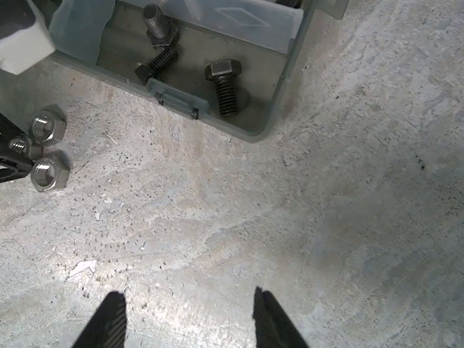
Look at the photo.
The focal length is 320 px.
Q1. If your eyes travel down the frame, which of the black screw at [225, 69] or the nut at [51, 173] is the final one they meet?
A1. The nut.

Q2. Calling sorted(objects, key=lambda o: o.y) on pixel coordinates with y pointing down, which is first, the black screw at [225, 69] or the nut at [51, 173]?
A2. The black screw.

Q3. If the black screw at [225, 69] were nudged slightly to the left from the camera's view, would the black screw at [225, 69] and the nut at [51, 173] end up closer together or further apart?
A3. Closer together.

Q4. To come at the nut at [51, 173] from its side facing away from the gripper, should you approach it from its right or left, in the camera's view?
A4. Left.

